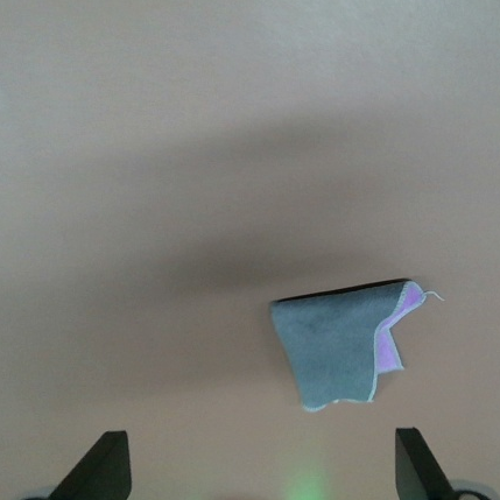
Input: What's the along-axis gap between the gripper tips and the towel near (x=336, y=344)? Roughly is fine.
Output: Approximately 13 inches
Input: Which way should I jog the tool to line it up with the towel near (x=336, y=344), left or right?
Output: Right
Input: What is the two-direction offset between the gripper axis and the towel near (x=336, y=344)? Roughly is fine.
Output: Right 2 inches, then down 2 inches
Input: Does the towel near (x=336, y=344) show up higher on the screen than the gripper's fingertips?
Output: Yes
